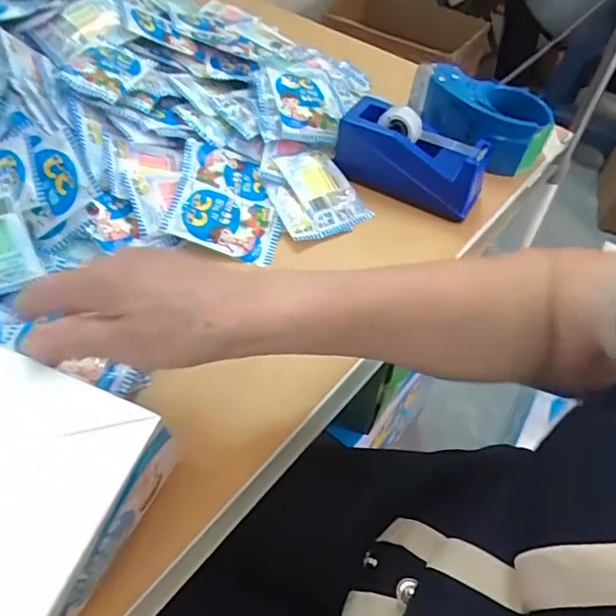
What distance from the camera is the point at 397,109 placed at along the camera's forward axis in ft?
1.72

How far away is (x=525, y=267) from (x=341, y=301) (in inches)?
5.11

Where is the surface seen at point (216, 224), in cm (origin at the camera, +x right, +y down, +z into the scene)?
(-8.6, -7.8, 49.7)

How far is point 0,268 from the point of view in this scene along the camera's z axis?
423mm

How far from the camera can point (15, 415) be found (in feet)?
0.92

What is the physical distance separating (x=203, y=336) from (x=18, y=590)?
0.14 metres

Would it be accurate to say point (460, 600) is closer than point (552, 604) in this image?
No

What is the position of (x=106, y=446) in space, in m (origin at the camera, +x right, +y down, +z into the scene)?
(-0.104, 0.071, 0.275)

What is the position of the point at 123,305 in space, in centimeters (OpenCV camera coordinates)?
(-9.6, -0.1, 27.8)

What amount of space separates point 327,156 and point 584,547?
0.44 metres

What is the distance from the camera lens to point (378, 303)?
323 millimetres

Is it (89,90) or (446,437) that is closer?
(89,90)

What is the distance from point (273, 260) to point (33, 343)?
253 millimetres

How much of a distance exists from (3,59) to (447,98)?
435 mm

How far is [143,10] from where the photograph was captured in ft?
1.95

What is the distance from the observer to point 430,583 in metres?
0.34

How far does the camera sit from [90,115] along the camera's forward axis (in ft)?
1.59

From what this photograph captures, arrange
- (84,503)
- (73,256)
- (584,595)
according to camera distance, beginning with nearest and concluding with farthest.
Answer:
(584,595) < (84,503) < (73,256)

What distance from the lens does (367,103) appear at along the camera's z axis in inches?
21.55

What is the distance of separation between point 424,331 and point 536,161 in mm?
374

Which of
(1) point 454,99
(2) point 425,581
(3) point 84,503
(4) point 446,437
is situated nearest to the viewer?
(3) point 84,503

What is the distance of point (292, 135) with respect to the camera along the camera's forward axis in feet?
1.80

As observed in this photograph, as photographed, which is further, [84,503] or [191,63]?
[191,63]
